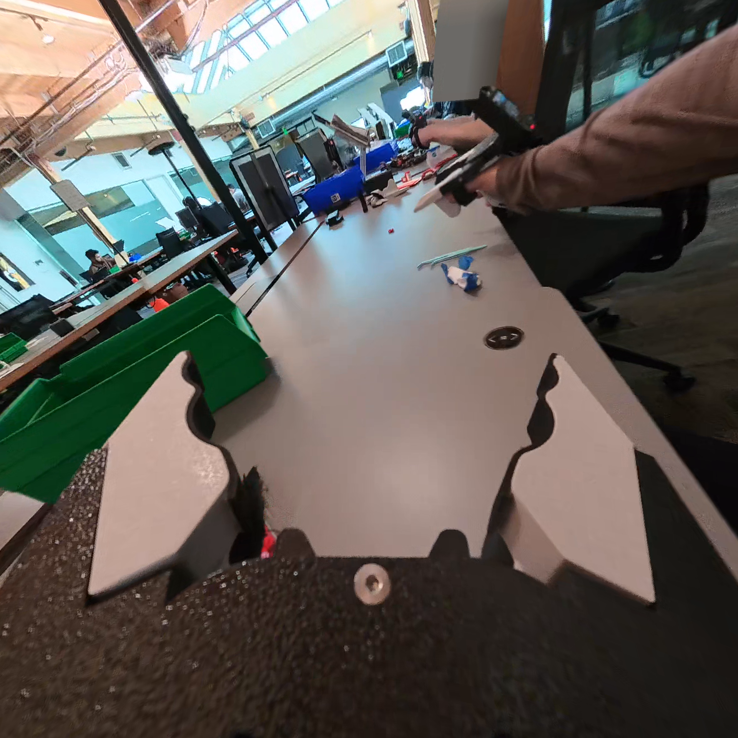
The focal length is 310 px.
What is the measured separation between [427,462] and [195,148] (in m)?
1.413

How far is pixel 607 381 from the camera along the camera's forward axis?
216mm

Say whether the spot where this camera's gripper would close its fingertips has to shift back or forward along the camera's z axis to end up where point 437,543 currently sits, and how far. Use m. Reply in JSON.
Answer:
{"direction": "back", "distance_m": 0.093}

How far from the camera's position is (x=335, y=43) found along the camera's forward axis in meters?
4.953

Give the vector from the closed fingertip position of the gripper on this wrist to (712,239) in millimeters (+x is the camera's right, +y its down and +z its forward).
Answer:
(1653, -609, 1337)

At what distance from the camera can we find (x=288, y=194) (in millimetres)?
1568

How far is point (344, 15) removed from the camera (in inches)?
187.78

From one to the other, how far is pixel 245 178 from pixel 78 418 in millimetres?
1448

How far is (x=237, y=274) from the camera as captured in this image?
4.997 m

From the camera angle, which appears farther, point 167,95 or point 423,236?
point 167,95

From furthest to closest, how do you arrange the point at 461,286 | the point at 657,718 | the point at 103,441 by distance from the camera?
the point at 461,286
the point at 103,441
the point at 657,718

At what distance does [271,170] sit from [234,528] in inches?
70.17

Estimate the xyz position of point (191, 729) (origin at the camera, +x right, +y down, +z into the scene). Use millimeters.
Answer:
(-21, 43, 37)

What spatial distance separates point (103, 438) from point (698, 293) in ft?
6.340

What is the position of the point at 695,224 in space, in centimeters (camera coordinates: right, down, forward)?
(79.7, -35.3, 75.6)

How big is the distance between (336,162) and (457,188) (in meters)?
1.894

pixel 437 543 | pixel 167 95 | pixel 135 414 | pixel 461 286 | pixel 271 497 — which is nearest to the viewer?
pixel 437 543

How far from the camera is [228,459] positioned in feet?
0.252

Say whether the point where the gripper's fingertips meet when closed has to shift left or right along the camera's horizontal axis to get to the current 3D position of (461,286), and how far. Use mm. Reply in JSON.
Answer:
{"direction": "right", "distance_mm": 133}

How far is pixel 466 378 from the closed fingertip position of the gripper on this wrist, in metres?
0.148

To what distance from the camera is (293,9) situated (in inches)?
186.72

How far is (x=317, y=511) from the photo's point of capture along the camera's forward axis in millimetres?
226

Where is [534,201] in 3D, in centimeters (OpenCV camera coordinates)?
(23.2, -23.5, 43.5)

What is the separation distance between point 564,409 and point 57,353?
196.9cm

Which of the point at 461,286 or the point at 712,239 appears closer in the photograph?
the point at 461,286

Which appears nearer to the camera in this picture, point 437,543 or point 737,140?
point 437,543

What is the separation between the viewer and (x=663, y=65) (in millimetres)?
2210
